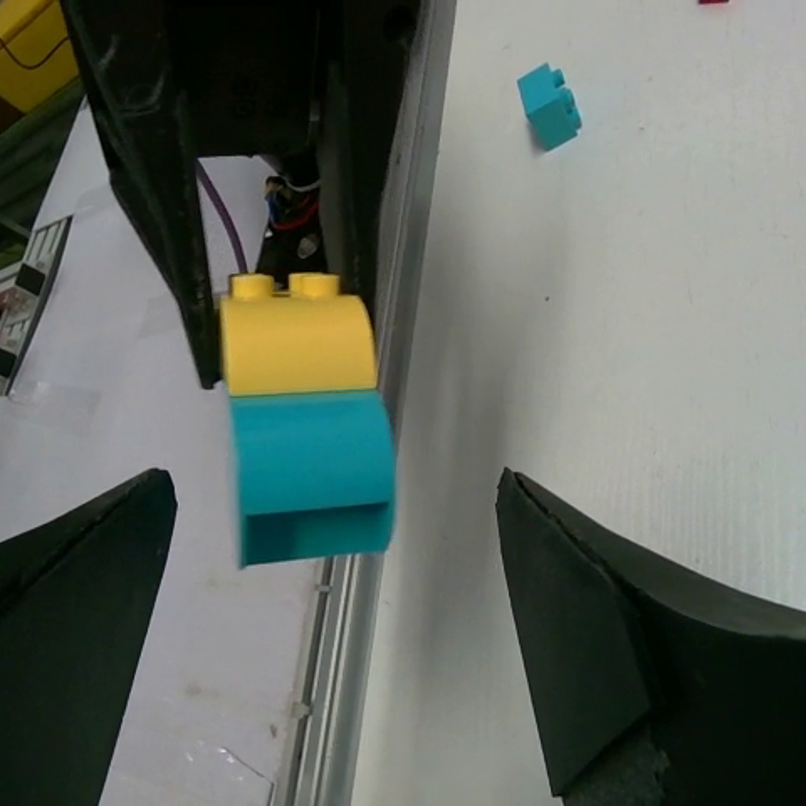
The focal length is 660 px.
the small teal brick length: 0.044 m
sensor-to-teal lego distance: 0.127 m
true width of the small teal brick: 0.027 m
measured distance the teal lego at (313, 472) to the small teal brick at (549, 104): 0.318 m
